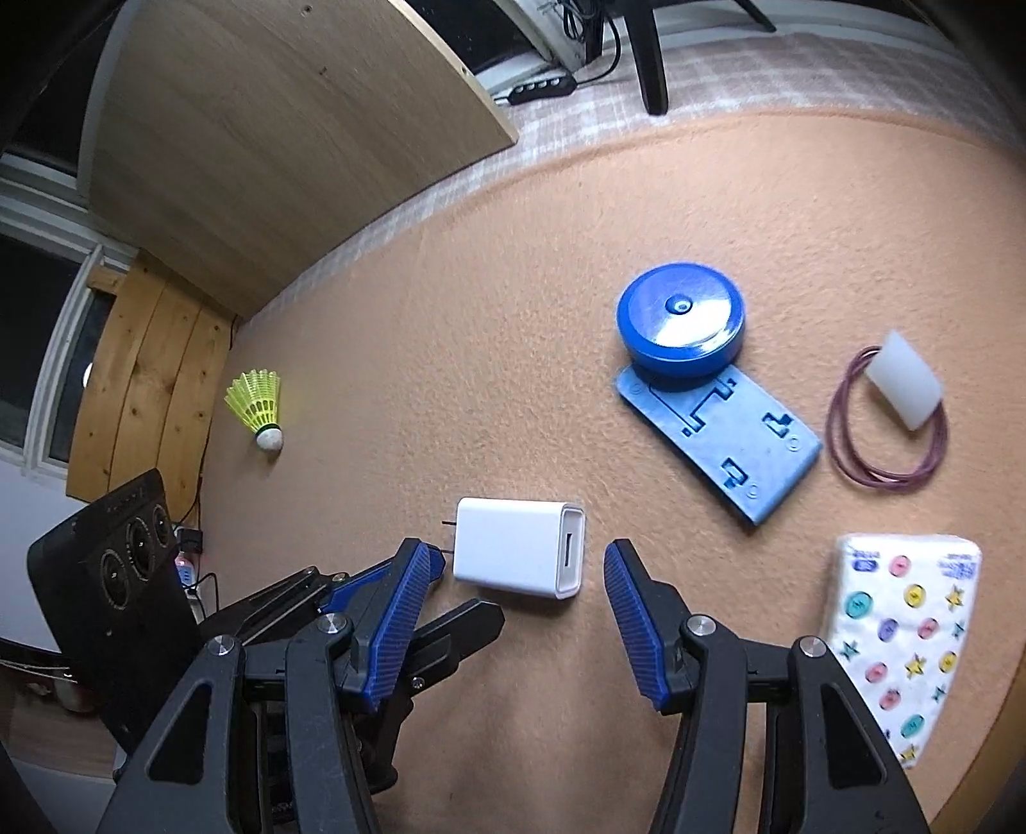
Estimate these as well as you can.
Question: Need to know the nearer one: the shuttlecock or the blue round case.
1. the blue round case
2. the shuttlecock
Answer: 1

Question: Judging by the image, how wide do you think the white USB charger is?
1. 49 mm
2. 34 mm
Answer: 2

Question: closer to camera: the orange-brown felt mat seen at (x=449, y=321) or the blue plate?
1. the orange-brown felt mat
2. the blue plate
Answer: 2

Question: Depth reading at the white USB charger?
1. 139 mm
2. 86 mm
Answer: 1

